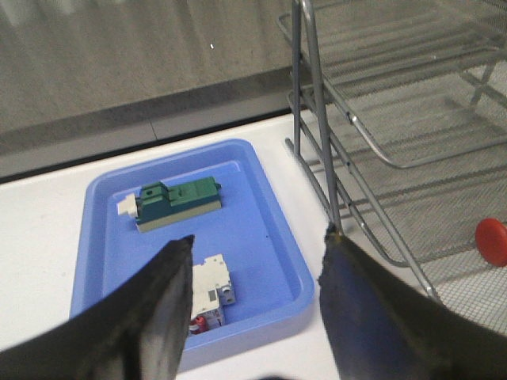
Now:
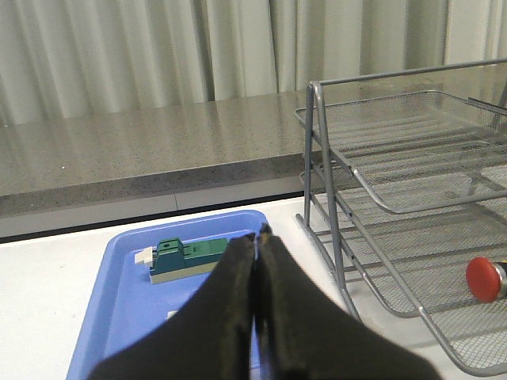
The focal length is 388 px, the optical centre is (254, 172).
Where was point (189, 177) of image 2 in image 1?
[164, 104]
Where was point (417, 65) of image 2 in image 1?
out of view
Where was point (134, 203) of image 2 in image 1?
[107, 136]
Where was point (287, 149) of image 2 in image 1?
[270, 60]
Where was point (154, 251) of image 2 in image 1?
[137, 198]
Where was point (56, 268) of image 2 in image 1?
[37, 218]
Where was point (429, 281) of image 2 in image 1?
[427, 214]
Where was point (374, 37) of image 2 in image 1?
out of view
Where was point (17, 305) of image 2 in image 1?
[3, 265]
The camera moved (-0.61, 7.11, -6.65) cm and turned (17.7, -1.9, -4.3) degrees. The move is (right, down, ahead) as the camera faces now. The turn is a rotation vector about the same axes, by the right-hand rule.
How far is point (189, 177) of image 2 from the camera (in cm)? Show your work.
Match in image 1: (164, 104)
Lens distortion: small
With the camera's turn undone = (164, 104) rotated by (-17.7, 1.9, 4.3) degrees = (179, 219)
Parallax in y = 219 - 177 = 42 px
Pixels from centre = 219 - 172 = 47 px
Depth = (focal length * move down - pixels from centre * move ahead) / parallax = (388 * 7.11 - 47 * (-6.65)) / 42 = (2758.68 - (-312.55)) / 42 = 3071.23 / 42 = 73.1 cm
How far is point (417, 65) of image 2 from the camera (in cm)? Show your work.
Match in image 1: out of view, so can't triangulate
Estimated depth ≈ 134.6 cm
